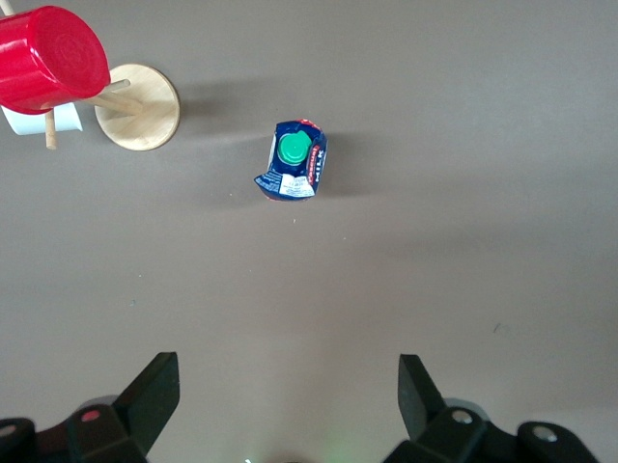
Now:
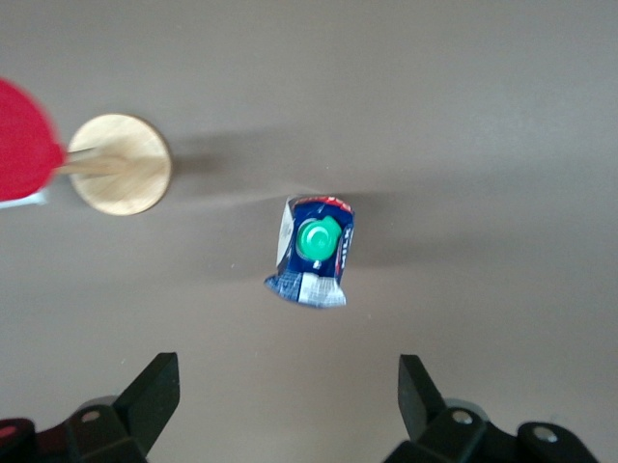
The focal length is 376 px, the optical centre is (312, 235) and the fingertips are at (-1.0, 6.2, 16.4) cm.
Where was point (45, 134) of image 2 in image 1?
[103, 55]
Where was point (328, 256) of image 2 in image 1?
[302, 160]
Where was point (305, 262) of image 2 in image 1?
[284, 165]
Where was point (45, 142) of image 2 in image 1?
[103, 60]
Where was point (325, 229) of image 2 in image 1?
[299, 140]
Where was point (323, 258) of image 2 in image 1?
[298, 162]
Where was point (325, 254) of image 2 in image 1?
[299, 159]
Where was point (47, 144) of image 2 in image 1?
[104, 62]
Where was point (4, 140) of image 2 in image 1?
[77, 54]
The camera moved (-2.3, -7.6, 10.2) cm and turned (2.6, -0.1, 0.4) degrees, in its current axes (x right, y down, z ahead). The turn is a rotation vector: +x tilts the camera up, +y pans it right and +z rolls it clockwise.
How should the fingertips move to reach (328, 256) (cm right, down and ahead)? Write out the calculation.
Same point in image 1: (302, 160)
Lens distortion: small
Without the rotation = (302, 160) rotated by (-2.6, 0.1, -0.4) degrees = (302, 178)
Shift in y = 178 - 256 = -78 px
Pixels from centre = 178 - 235 = -57 px
Depth = (focal length × move down - pixels from centre × move ahead) / shift = (376 × (-7.6) - (-57) × 10.2) / (-78) = (-2857.6 - (-581.4)) / (-78) = -2276.2 / (-78) = 29.2 cm
Right of the camera = (x - centre x) × depth / focal length = (328 - 312) × 29.2 / 376 = 1.2 cm
Down from the camera = (y - centre y) × depth / focal length = (256 - 235) × 29.2 / 376 = 1.6 cm
From the fingertips = (right, down, depth) - fingertips = (1.2, 1.6, 29.2) - (-1.0, 6.2, 16.4) = (2.2, -4.6, 12.8) cm
Between the fingers? no
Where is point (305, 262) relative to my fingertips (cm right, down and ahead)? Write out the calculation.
Same point in image 1: (284, 165)
Lens distortion: small
Without the rotation = (284, 165) rotated by (-2.6, 0.1, -0.4) degrees = (284, 183)
Shift in y = 183 - 262 = -79 px
Pixels from centre = 183 - 235 = -52 px
Depth = (focal length × move down - pixels from centre × move ahead) / shift = (376 × (-7.6) - (-52) × 10.2) / (-79) = (-2857.6 - (-530.4)) / (-79) = -2327.2 / (-79) = 29.5 cm
Right of the camera = (x - centre x) × depth / focal length = (305 - 312) × 29.5 / 376 = -0.5 cm
Down from the camera = (y - centre y) × depth / focal length = (262 - 235) × 29.5 / 376 = 2.1 cm
From the fingertips = (right, down, depth) - fingertips = (-0.5, 2.1, 29.5) - (-1.0, 6.2, 16.4) = (0.5, -4.1, 13.1) cm
Between the fingers? no
